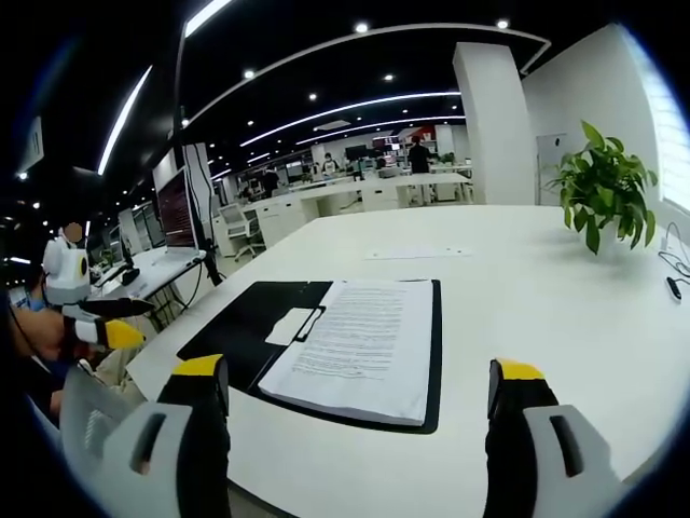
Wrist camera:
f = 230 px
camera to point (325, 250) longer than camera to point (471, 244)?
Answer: yes
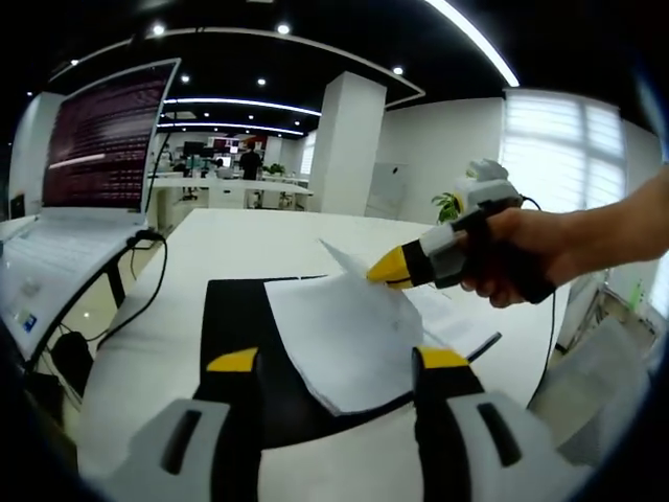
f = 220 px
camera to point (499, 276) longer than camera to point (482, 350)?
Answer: no
